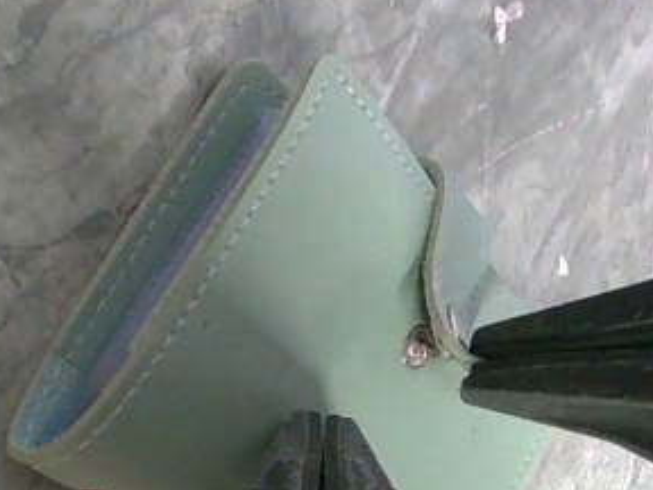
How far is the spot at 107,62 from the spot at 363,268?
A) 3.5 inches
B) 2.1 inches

B

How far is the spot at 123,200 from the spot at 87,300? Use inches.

0.7 inches

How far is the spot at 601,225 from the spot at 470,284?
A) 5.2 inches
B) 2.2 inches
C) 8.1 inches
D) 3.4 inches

D

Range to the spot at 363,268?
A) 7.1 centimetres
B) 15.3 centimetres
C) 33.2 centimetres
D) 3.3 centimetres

B

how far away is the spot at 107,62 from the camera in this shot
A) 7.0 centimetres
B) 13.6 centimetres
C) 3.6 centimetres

B

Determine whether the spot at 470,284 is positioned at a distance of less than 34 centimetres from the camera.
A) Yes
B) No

A

